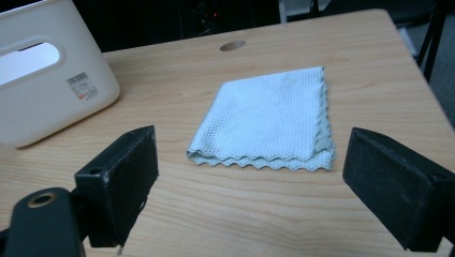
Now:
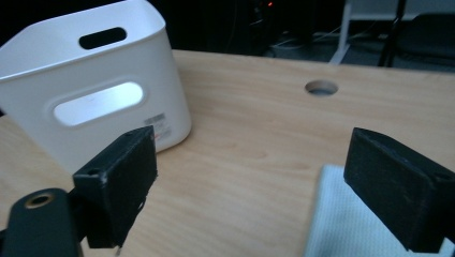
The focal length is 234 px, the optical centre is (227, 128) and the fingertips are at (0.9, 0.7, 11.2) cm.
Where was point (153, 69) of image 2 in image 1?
[64, 29]
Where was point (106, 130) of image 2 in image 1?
[32, 90]
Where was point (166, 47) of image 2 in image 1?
[75, 11]
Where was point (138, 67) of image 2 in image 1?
[50, 28]
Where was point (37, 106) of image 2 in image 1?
out of view
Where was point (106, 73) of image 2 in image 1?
[18, 33]
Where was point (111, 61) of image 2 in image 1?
[20, 22]
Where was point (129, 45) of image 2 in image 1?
[35, 6]
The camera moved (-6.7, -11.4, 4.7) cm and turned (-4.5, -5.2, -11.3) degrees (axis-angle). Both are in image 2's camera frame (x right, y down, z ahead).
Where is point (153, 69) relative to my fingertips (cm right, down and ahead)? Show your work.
Match in image 1: (64, 29)
Lens distortion: small
With the camera's turn undone = (64, 29) rotated by (4.5, 5.2, 11.3) degrees = (111, -15)
Shift in y = -15 - 69 = -84 px
Pixels from centre = -15 - 128 = -143 px
Depth = (focal length * move down - pixels from centre * move ahead) / shift = (234 * (-11.4) - (-143) * 4.7) / (-84) = (-2667.6 - (-672.1)) / (-84) = -1995.5 / (-84) = 23.8 cm
Right of the camera = (x - centre x) * depth / focal length = (153 - 227) * 23.8 / 234 = -7.5 cm
Down from the camera = (y - centre y) * depth / focal length = (69 - 128) * 23.8 / 234 = -6.0 cm
From the fingertips = (right, down, depth) - fingertips = (-7.5, -6.0, 23.8) - (0.9, 0.7, 11.2) = (-8.4, -6.7, 12.6) cm
Between the fingers? no
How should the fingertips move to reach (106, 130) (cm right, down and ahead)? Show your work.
Match in image 1: (32, 90)
Lens distortion: small
With the camera's turn undone = (32, 90) rotated by (4.5, 5.2, 11.3) degrees = (74, 40)
Shift in y = 40 - 130 = -90 px
Pixels from centre = 40 - 128 = -88 px
Depth = (focal length * move down - pixels from centre * move ahead) / shift = (234 * (-11.4) - (-88) * 4.7) / (-90) = (-2667.6 - (-413.6)) / (-90) = -2254 / (-90) = 25.0 cm
Right of the camera = (x - centre x) * depth / focal length = (106 - 227) * 25.0 / 234 = -12.9 cm
Down from the camera = (y - centre y) * depth / focal length = (130 - 128) * 25.0 / 234 = 0.2 cm
From the fingertips = (right, down, depth) - fingertips = (-12.9, 0.2, 25.0) - (0.9, 0.7, 11.2) = (-13.8, -0.5, 13.8) cm
Between the fingers? no
